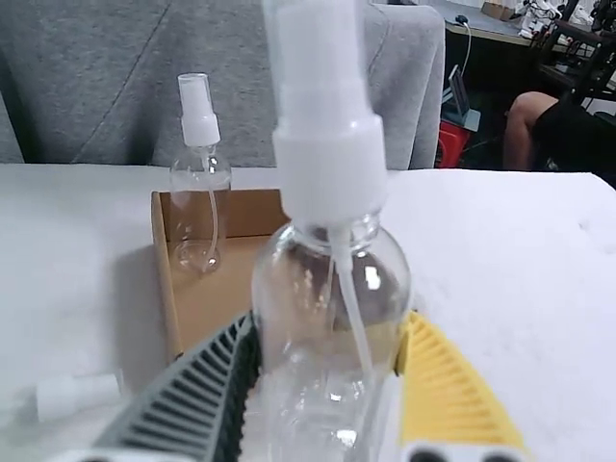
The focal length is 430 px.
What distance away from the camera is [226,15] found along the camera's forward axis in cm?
44.4

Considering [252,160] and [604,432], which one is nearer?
[604,432]

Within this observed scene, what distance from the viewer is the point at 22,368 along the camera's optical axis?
27.8 centimetres

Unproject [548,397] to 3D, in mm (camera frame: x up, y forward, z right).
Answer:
(-124, 330, 181)

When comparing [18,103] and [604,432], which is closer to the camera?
[604,432]

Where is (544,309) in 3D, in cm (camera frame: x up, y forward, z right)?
(-7.0, 40.8, 22.0)

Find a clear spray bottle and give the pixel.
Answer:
[327, 289]

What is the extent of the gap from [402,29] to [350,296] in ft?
1.626

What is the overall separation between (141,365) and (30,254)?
0.146m

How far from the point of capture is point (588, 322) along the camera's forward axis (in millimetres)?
406

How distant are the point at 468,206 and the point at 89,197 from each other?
1.381 ft

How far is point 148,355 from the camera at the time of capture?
0.301 m

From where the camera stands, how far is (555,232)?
518mm

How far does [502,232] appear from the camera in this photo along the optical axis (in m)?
0.497

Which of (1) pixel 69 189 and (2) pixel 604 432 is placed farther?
(1) pixel 69 189

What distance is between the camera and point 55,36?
0.422 metres

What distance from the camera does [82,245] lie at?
0.372 m

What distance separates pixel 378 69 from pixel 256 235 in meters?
0.281
